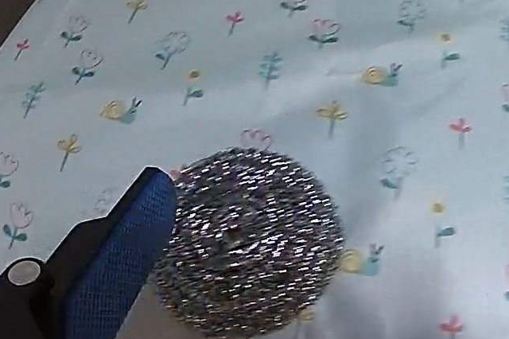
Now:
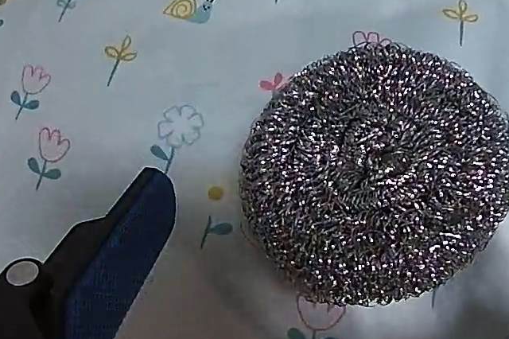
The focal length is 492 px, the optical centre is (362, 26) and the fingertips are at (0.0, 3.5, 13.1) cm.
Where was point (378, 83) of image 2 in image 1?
[238, 178]
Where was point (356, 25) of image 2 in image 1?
[246, 124]
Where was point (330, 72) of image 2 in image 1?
[206, 170]
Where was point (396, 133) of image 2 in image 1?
[246, 216]
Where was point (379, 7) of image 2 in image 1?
[265, 110]
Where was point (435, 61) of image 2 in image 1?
[283, 162]
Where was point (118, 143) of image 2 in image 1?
[69, 215]
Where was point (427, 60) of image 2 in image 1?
[276, 161]
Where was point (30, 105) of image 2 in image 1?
[3, 184]
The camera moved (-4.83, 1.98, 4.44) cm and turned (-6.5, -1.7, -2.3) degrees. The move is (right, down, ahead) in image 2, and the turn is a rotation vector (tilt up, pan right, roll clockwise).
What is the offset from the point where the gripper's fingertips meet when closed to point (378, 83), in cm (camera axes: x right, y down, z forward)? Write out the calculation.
Match in image 1: (238, 178)
Lens distortion: too large to triangulate
Estimated depth: about 13.6 cm
Right of the camera = (x - centre x) * depth / focal length = (378 - 362) * 13.6 / 492 = 0.4 cm
Down from the camera = (y - centre y) * depth / focal length = (83 - 26) * 13.6 / 492 = 1.6 cm
From the fingertips = (right, down, depth) - fingertips = (0.4, 1.6, 13.6) - (0.0, 3.5, 13.1) = (0.4, -1.9, 0.5) cm
Between the fingers? maybe
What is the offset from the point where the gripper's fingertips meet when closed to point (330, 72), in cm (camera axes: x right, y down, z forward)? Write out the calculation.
Match in image 1: (206, 170)
Lens distortion: too large to triangulate
Estimated depth: about 14.0 cm
Right of the camera = (x - centre x) * depth / focal length = (330 - 362) * 14.0 / 492 = -0.9 cm
Down from the camera = (y - centre y) * depth / focal length = (72 - 26) * 14.0 / 492 = 1.3 cm
From the fingertips = (right, down, depth) - fingertips = (-0.9, 1.3, 14.0) - (0.0, 3.5, 13.1) = (-0.9, -2.2, 0.9) cm
Between the fingers? no
